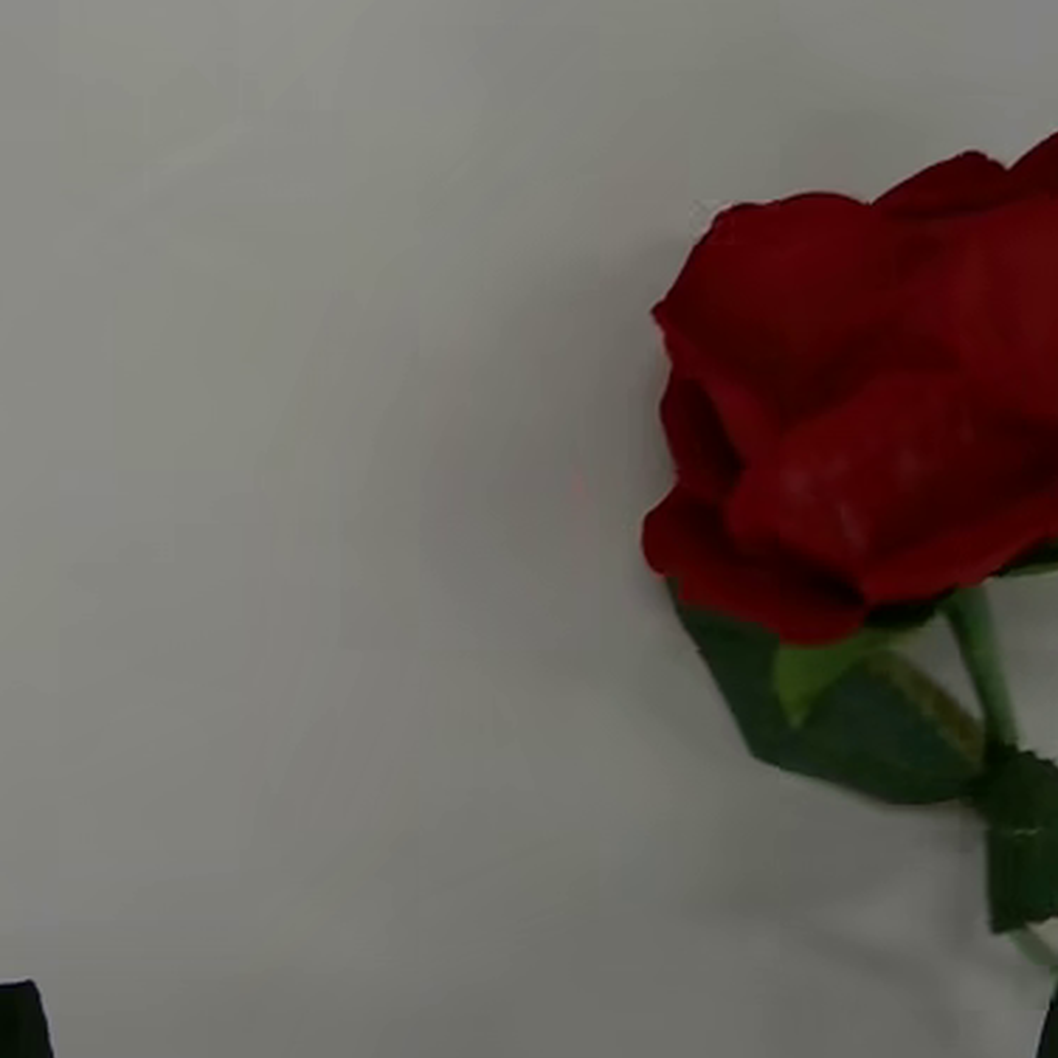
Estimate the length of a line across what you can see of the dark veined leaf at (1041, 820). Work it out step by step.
Actual size: about 2.4 cm
Endpoints: (1030, 751), (1057, 912)
Size in pixels = sqrt((1057 - 1030)^2 + (912 - 751)^2) = 163 px
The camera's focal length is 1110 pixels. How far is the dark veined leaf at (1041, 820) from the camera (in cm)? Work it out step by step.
Depth = focal length * actual size / size in pixels = 1110 * 2.4 / 163 = 16.3 cm
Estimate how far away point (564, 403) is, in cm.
20.3
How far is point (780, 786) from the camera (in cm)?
20.9
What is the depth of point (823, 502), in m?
0.15
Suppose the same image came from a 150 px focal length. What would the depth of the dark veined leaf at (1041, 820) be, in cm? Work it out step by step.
Depth = focal length * actual size / size in pixels = 150 * 2.4 / 163 = 2.2 cm
